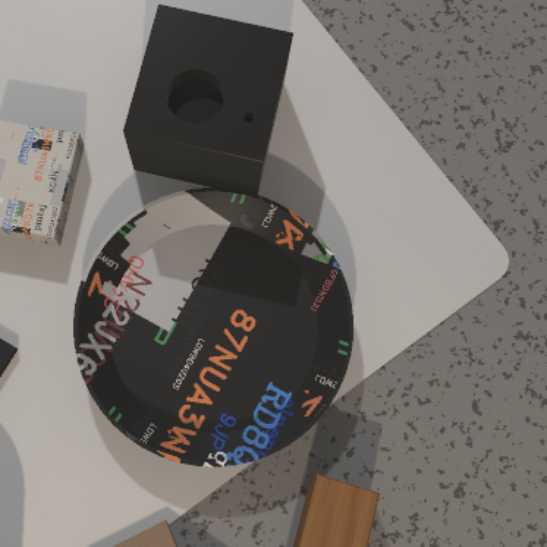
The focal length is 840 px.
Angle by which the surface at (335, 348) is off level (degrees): 46°
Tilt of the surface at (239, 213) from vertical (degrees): 44°
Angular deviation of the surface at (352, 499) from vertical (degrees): 90°
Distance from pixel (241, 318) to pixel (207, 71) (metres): 0.15 m
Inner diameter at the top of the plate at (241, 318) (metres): 0.16 m
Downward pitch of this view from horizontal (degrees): 78°
